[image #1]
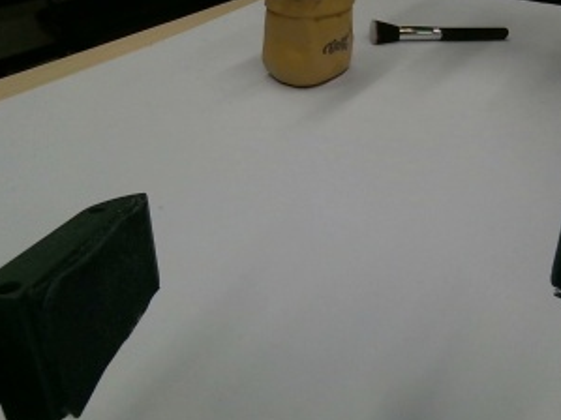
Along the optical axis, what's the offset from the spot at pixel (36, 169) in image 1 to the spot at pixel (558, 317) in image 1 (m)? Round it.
-0.12
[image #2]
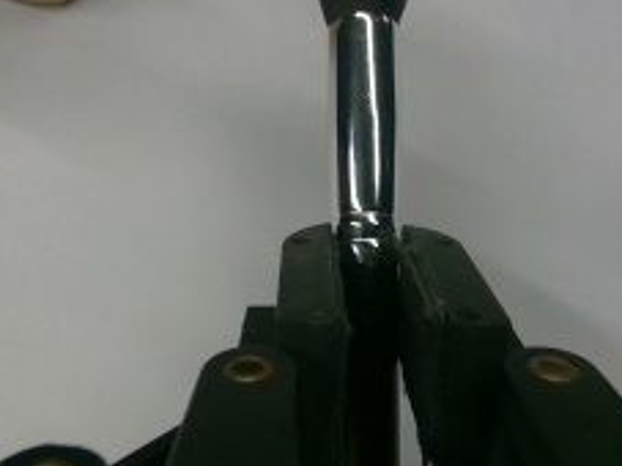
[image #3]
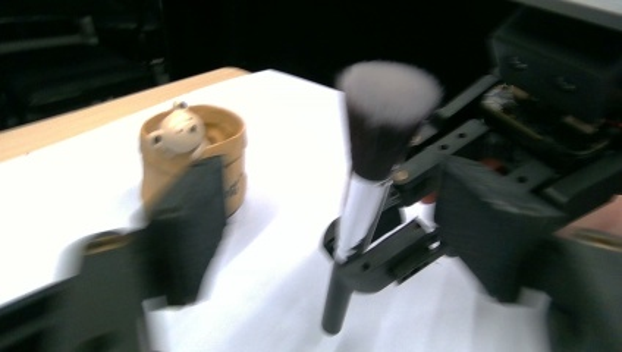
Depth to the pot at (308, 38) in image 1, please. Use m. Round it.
0.33
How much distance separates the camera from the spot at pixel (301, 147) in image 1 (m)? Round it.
0.30
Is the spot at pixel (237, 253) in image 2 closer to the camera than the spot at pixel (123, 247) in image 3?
No
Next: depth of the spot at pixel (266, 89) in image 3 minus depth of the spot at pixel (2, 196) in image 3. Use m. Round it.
0.25
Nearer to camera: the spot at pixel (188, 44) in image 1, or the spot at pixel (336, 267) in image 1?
spot at pixel (336, 267) in image 1
